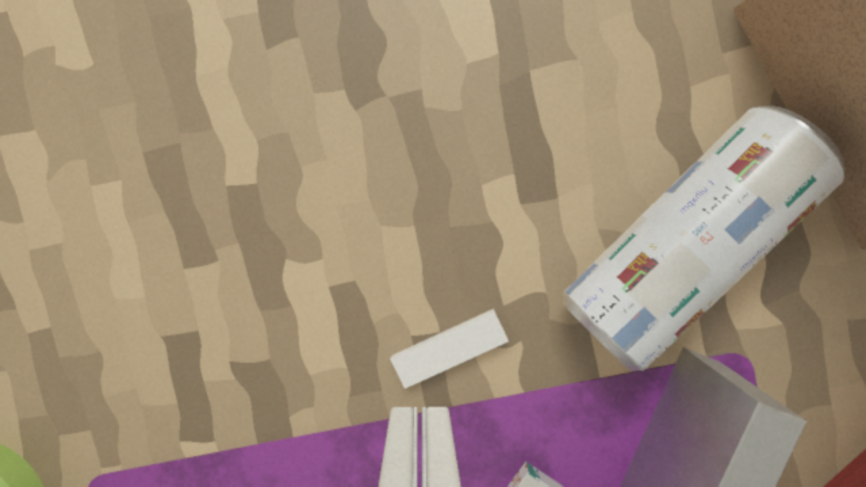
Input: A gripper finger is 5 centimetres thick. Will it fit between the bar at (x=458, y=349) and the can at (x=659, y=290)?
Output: No.
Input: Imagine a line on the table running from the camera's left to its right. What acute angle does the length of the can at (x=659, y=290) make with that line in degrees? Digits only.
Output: 46
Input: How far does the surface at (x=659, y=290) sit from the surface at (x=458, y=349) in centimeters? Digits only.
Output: 11
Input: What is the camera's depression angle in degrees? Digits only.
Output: 84
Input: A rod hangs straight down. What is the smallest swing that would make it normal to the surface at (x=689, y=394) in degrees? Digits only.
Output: 90
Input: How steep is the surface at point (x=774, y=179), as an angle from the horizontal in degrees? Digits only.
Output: 8
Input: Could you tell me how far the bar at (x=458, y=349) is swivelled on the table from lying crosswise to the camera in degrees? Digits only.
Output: 26
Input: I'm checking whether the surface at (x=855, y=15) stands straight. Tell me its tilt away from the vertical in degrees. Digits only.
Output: 0
